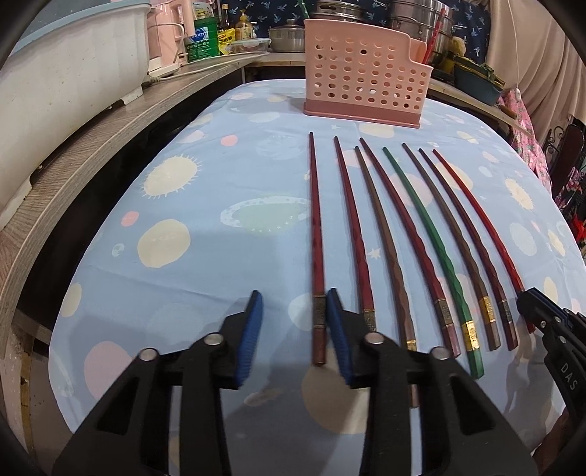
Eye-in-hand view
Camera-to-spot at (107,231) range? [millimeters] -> about 162 mm
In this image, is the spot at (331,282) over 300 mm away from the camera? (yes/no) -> no
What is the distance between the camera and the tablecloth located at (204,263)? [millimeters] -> about 143 mm
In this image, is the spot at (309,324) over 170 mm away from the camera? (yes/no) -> no
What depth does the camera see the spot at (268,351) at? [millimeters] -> about 109 mm
